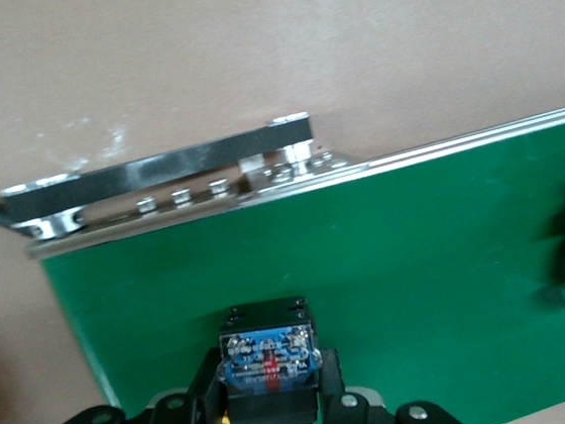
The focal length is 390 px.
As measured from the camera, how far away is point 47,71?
19.2 centimetres

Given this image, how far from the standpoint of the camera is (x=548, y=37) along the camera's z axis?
0.226m

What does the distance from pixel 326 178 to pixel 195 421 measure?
0.316 ft

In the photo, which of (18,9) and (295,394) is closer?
(295,394)

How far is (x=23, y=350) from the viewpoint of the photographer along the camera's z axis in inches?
8.79

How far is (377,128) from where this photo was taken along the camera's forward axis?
0.223m

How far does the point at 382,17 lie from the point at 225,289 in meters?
0.164

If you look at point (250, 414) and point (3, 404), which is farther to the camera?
point (3, 404)

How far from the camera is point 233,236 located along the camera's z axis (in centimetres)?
15.4

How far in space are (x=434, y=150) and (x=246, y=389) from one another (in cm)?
11.8

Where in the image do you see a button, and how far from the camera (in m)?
[268,364], 0.135 m

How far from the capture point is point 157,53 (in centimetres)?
19.7

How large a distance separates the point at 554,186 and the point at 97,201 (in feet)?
0.631

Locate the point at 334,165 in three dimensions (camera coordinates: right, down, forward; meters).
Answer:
(0.023, -0.020, 0.171)

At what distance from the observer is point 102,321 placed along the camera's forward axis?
0.513 ft

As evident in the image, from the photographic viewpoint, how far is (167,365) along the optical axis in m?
0.164

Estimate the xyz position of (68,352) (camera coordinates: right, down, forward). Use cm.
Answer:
(-12.4, 8.2, 22.7)

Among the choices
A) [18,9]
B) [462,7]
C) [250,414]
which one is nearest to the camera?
[250,414]
